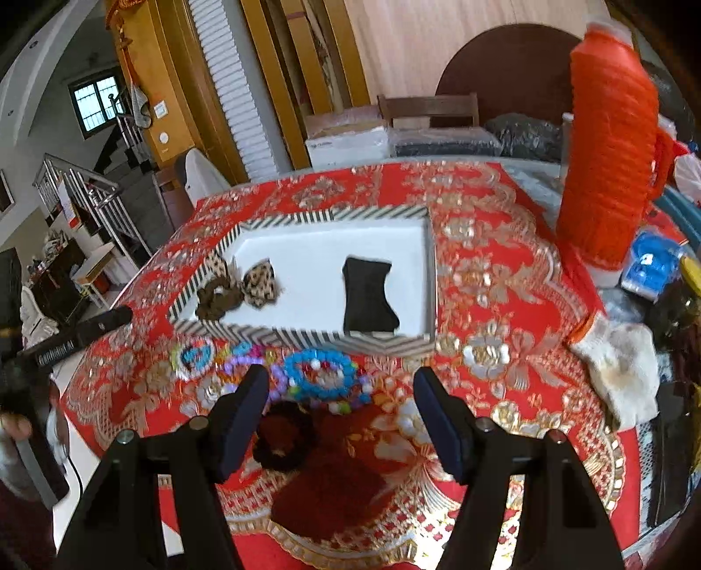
> I need to know which is nearer the camera, the surface at column 122, row 297 or the surface at column 242, row 129.
the surface at column 122, row 297
> What's the length of the vector from the surface at column 167, row 144 to the surface at column 331, row 426?
1564 mm
> From the camera, how far is the surface at column 255, row 227?
448 mm
> Which is farther from the spot the photo was taken from, the surface at column 316, row 253 or the surface at column 331, row 426?
the surface at column 316, row 253
> Can you estimate how far the surface at column 242, row 129 is from the surface at column 316, row 253?
1127 mm
> Which is the closer of the two, the surface at column 167, row 144 or the surface at column 137, row 188?
the surface at column 167, row 144
> Measure the straight-line distance from the surface at column 255, row 227 to the surface at column 137, row 188.
3348 mm
